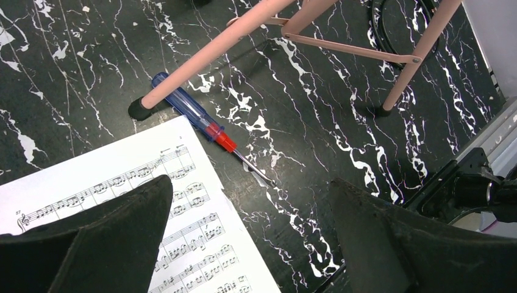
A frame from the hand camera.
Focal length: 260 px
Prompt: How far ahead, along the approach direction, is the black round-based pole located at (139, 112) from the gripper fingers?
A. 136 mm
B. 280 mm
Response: A. 136 mm

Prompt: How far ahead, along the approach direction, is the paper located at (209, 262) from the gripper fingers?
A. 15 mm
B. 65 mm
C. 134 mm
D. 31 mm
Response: A. 15 mm

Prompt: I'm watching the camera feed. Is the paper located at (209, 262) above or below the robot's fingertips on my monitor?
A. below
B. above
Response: A. below

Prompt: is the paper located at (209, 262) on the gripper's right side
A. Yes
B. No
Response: B. No

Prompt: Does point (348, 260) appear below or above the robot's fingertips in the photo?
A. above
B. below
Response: B. below

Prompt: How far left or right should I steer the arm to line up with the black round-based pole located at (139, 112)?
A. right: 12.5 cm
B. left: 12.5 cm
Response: B. left: 12.5 cm

